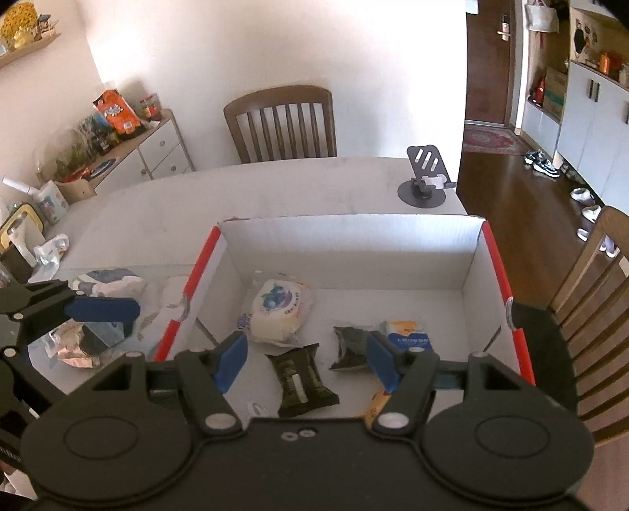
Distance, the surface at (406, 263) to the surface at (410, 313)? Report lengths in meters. 0.057
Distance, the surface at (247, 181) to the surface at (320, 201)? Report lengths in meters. 0.177
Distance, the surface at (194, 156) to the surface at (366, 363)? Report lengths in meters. 1.377
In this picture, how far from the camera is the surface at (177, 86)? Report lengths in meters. 1.019
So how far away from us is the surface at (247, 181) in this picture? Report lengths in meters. 0.565
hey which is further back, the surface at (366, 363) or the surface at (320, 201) surface at (320, 201)
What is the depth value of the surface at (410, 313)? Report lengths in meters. 0.311
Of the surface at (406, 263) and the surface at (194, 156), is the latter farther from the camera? yep
